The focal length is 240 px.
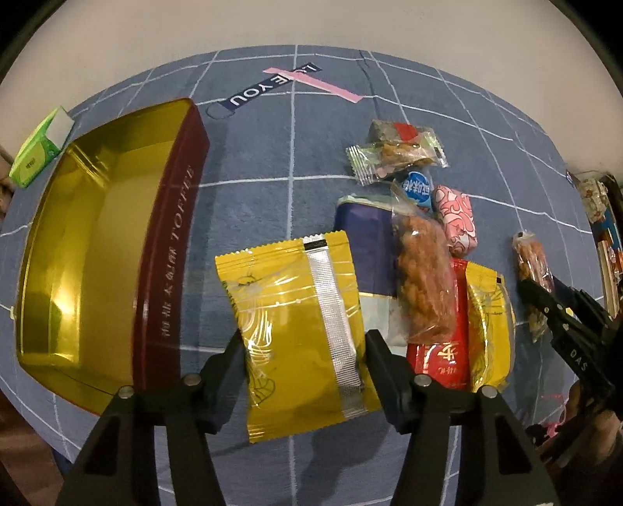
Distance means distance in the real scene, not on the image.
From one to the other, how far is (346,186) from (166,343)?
16.7cm

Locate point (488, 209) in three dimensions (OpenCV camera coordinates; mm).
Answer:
(181, -60, 183)

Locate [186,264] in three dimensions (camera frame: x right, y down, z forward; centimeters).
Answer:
(-8.6, -0.3, 15.4)

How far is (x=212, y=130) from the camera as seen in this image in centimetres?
19.1

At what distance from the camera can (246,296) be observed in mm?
102

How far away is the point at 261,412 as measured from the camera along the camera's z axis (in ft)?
0.30

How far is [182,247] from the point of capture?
149 millimetres

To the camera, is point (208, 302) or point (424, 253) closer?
point (424, 253)

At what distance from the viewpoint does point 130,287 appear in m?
0.14

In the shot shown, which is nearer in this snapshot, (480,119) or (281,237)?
(281,237)

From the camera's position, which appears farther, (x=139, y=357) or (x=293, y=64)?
(x=293, y=64)

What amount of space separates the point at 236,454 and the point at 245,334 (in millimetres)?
99

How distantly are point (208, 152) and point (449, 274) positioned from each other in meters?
0.21

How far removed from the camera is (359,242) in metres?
0.14

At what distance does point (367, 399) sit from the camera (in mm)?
99

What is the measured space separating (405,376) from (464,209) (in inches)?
5.50

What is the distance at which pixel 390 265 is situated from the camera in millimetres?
138

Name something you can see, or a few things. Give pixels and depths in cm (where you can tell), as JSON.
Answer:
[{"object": "yellow packet", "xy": [300, 331], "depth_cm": 10.1}, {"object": "toffee tin", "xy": [97, 249]}]
